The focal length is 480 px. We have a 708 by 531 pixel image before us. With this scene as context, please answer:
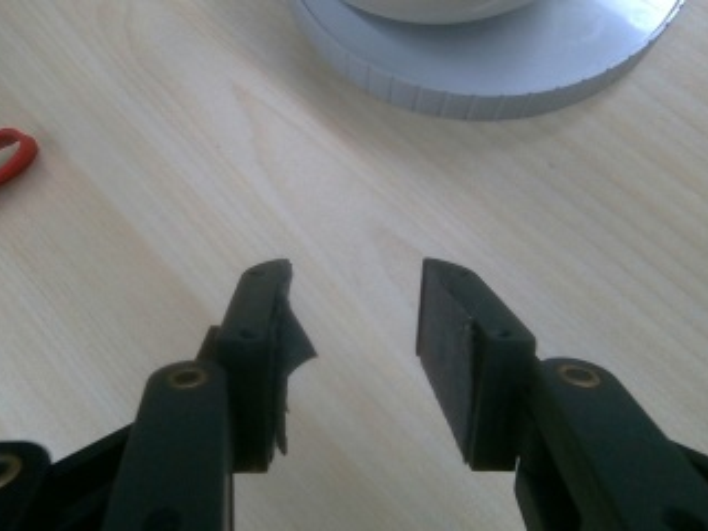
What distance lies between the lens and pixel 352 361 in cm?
16.5

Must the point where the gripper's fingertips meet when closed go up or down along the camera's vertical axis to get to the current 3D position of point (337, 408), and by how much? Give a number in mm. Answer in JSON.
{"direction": "down", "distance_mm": 41}

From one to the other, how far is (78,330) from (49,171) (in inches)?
2.67

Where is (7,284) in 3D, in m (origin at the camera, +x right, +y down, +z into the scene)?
(-0.131, 0.007, 0.170)

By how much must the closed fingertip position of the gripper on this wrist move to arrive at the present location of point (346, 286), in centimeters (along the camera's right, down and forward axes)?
(-0.2, 0.1, 5.9)

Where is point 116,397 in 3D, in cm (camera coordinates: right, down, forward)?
(-8.3, 4.6, 16.0)

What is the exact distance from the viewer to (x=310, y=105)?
0.191 m

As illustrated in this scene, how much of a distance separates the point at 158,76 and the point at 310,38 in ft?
0.216

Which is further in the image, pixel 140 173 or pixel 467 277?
pixel 140 173

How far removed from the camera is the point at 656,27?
0.604ft

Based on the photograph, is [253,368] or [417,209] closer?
[253,368]

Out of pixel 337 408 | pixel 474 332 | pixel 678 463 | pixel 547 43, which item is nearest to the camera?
pixel 678 463

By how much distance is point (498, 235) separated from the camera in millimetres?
177

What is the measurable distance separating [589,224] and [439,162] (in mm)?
57

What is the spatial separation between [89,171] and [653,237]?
8.35 inches

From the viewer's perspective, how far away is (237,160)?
185mm

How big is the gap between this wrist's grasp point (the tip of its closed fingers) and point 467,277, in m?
0.030

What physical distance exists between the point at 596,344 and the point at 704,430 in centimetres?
4.0

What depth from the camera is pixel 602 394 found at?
0.069 metres

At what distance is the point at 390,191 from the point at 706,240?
0.363 feet

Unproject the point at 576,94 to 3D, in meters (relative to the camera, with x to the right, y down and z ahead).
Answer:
(0.082, -0.063, 0.185)

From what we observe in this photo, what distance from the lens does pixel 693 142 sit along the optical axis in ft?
0.615

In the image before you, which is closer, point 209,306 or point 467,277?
point 467,277

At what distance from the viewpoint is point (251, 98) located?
0.192 metres

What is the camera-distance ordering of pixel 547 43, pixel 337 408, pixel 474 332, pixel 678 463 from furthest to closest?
pixel 547 43 → pixel 337 408 → pixel 474 332 → pixel 678 463

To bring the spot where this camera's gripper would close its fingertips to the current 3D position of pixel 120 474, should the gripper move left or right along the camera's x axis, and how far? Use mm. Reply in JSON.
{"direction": "left", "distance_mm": 24}

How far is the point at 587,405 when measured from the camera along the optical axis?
0.066m
